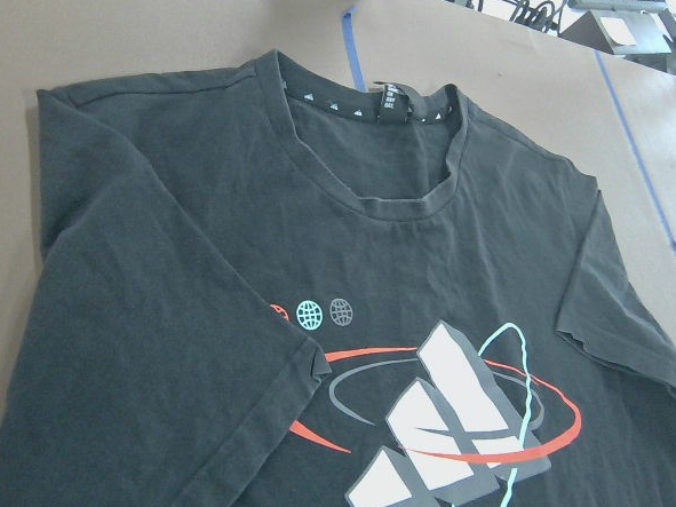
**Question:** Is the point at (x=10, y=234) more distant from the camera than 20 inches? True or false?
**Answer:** false

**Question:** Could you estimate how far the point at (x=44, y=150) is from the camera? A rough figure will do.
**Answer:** Seen from the camera, the point at (x=44, y=150) lies at a depth of 0.27 metres.

